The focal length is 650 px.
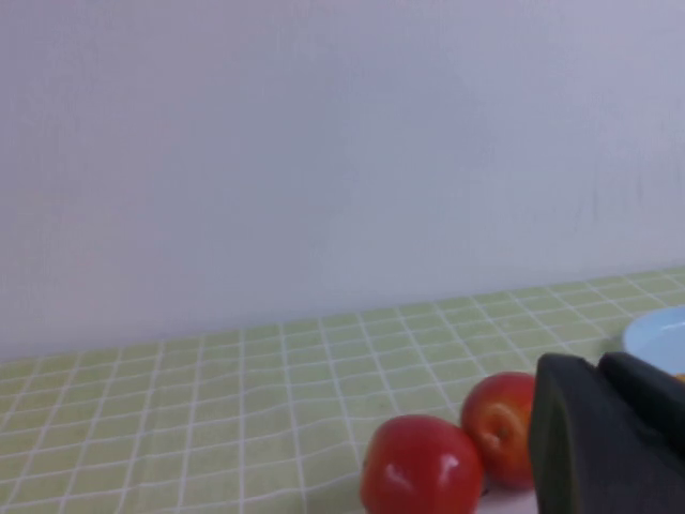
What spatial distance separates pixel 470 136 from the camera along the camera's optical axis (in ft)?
2.40

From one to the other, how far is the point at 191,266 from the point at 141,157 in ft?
0.44

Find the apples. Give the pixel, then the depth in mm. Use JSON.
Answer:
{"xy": [421, 468], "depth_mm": 402}

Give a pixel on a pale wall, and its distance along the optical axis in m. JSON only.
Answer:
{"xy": [321, 162], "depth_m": 0.726}

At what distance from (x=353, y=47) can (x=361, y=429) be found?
386 mm

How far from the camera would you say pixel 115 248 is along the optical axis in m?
0.74

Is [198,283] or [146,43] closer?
[146,43]

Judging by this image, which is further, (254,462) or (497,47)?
(497,47)

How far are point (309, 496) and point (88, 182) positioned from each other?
0.42 m

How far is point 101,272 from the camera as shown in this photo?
2.465 feet

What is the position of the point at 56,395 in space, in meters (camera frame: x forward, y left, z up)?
(0.719, 0.310, -0.136)

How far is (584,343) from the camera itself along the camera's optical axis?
2.243 ft

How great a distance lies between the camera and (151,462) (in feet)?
1.89

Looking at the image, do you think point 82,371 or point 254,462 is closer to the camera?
point 254,462

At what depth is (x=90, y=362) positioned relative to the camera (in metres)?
0.79

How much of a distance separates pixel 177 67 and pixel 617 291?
0.57 m

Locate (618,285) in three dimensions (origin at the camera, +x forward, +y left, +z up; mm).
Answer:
(813, -347, -17)

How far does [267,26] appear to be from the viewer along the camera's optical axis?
2.181 ft

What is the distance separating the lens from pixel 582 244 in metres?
0.80
